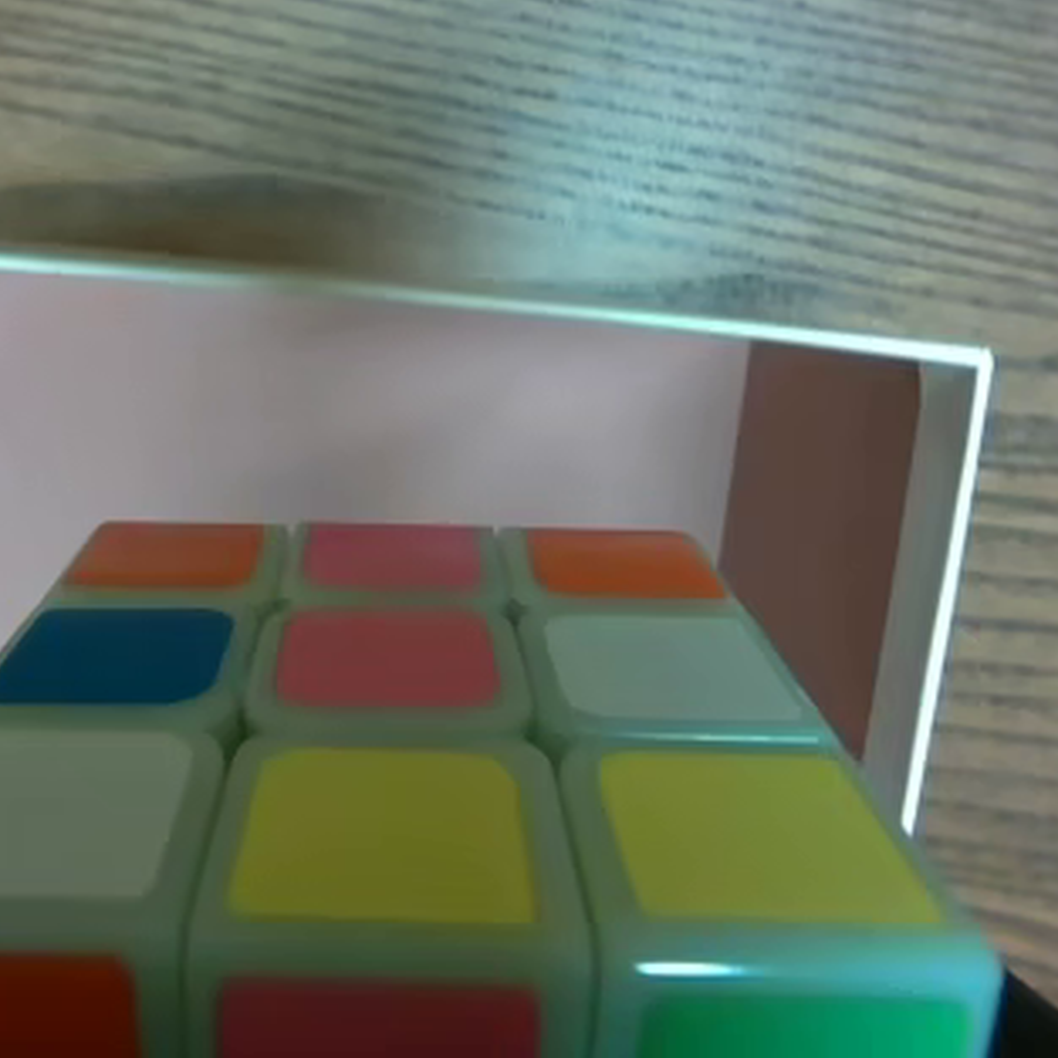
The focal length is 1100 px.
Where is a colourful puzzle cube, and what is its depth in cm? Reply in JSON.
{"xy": [785, 941], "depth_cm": 5.6}
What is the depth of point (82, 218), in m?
0.223
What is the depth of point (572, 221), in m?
0.219
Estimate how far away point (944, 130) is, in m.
0.213
